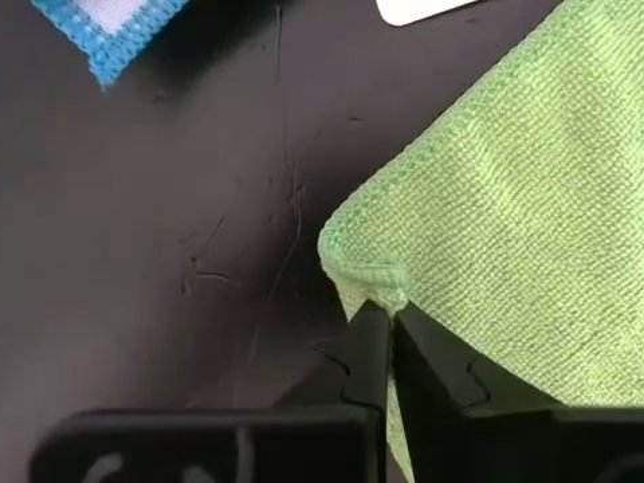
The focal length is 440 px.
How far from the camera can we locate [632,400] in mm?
124

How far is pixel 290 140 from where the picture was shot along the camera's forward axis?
122mm

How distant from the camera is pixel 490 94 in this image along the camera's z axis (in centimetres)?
11.6

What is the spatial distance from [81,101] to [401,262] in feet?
0.319

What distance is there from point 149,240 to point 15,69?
5.6 cm

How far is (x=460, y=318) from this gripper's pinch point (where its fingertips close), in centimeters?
2.6

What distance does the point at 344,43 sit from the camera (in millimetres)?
119

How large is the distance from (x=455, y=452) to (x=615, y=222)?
95 millimetres

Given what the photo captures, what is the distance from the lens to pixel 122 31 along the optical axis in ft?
0.307

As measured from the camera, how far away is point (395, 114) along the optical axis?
12.1cm

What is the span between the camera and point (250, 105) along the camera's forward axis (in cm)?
12.1

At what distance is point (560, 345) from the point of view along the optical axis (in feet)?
0.402

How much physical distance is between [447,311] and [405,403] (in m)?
0.041

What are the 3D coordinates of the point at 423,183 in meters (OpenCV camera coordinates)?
(0.028, -0.016, 0.118)

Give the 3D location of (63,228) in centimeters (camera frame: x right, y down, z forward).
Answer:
(-7.2, -0.4, 12.5)

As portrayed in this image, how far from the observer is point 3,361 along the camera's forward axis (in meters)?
0.130

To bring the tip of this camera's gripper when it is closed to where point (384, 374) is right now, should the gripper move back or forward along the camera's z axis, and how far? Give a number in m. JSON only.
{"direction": "back", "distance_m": 0.040}

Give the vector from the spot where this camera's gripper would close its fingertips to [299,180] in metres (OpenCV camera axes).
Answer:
(-0.023, -0.037, 0.015)

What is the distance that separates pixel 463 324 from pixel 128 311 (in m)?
0.096

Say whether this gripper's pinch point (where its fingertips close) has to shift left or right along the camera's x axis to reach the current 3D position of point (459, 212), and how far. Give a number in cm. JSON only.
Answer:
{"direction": "right", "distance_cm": 2.1}

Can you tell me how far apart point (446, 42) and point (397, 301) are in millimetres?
73

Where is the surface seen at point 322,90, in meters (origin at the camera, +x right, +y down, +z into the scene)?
(0.000, -0.042, 0.120)
